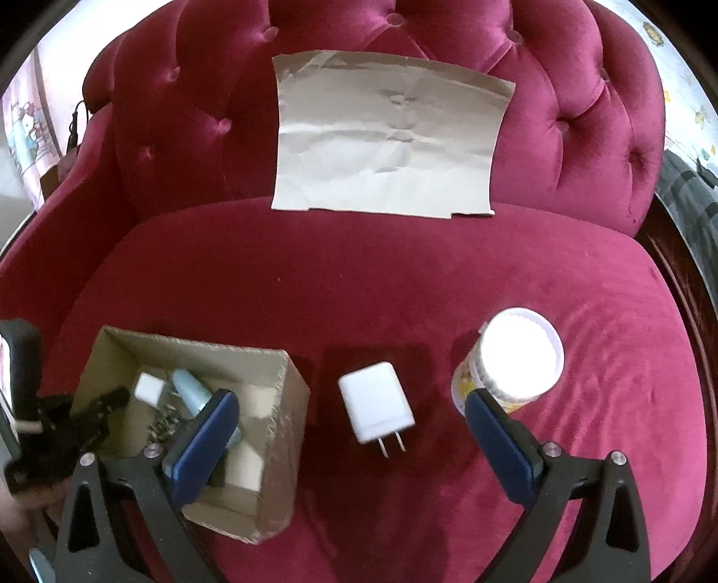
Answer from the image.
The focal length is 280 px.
Prompt: what is distance of point (462, 101) to the camera
In centimetres, please. Return JSON.
Response: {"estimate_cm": 24.9}

Prompt: Does the gap between the lens and the box @ (287, 381) exceed 33 centimeters? Return JSON.
Response: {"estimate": false}

Prompt: whether the white-lidded jar @ (516, 358) is farther from the viewer than point (315, 478)
Return JSON.
Response: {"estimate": false}

Prompt: Quick one: depth of point (398, 433)? In centimetres, please. Return JSON.
Response: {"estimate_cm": 18.9}

Prompt: For point (514, 523) and point (276, 302), whose distance to the camera is larger? Return JSON.
Response: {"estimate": "point (276, 302)"}

